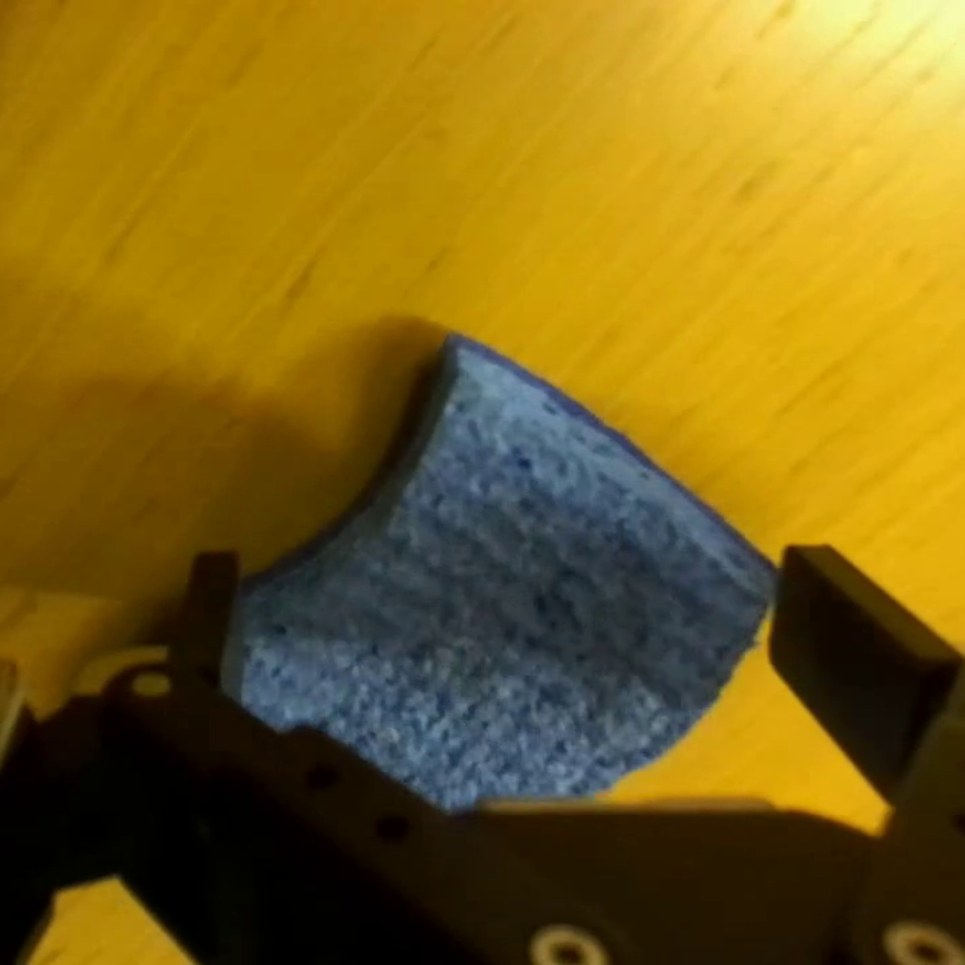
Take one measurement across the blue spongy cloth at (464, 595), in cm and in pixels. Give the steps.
Actual span ≈ 6.6 cm
Endpoints: (356, 507), (657, 753)
Span in pixels = √((657 - 356)² + (753 - 507)²) = 389 px
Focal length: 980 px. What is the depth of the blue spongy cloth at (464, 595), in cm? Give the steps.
Distance = focal length × actual span / span in pixels = 980 × 6.6 / 389 = 16.6 cm
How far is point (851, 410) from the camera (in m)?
0.163
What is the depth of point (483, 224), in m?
0.147
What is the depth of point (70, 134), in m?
0.139
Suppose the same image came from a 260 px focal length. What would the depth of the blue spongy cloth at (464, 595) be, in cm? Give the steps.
Distance = focal length × actual span / span in pixels = 260 × 6.6 / 389 = 4.4 cm
